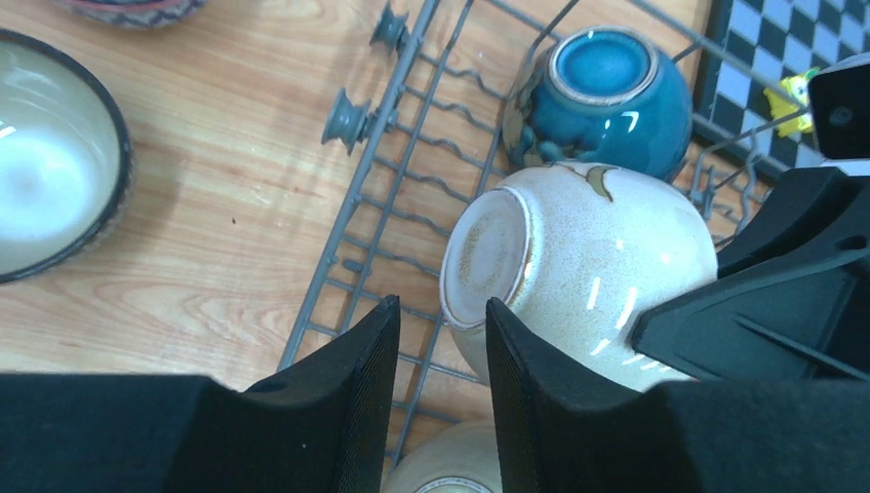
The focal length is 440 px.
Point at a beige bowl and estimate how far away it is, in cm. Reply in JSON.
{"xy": [581, 241], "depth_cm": 14.9}
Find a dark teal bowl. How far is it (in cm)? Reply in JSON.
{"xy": [599, 100], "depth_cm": 24.2}
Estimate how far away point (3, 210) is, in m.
0.219
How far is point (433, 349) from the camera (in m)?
0.292
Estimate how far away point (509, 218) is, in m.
0.168
